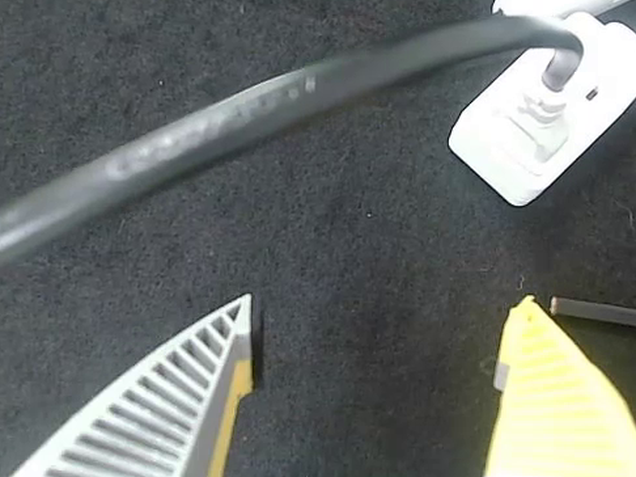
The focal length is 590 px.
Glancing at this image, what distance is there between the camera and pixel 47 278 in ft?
0.55

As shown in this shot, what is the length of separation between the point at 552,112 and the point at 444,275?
0.05m

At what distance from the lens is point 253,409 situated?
0.16 meters

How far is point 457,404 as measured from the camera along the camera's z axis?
0.528 ft

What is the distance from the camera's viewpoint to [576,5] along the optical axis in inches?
6.50

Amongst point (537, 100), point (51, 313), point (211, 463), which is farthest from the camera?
point (51, 313)

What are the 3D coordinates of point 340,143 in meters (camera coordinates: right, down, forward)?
(0.007, -0.028, 0.175)

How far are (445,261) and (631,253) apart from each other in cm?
5.0

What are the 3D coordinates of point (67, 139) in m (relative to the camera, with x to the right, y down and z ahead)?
(-0.076, -0.030, 0.176)

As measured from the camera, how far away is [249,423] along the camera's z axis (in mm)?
160

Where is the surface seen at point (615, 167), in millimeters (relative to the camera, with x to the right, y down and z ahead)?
(84, -20, 173)

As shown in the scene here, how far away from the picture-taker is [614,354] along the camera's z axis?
6.43 inches

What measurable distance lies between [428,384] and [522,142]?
0.07 metres

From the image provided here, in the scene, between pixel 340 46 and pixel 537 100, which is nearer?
pixel 537 100

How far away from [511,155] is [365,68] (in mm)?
104

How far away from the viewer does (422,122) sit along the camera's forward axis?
17.6 cm

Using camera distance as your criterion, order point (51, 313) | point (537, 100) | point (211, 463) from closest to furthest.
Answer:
point (211, 463) < point (537, 100) < point (51, 313)

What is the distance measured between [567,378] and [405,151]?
0.284ft

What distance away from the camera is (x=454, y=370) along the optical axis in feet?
0.53

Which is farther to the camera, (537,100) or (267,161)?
(267,161)

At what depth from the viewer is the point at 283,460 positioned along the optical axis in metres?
0.16

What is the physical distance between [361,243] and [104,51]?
99 mm

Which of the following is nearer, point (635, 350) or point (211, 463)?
point (211, 463)
